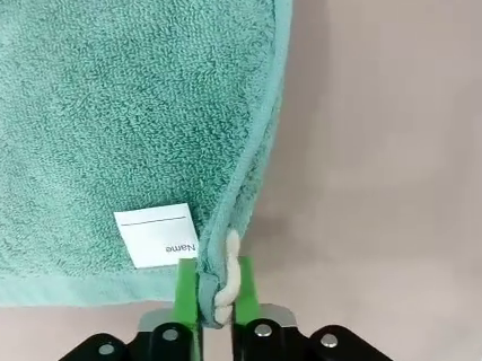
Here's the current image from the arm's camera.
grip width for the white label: 3 cm.
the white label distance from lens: 16 cm.
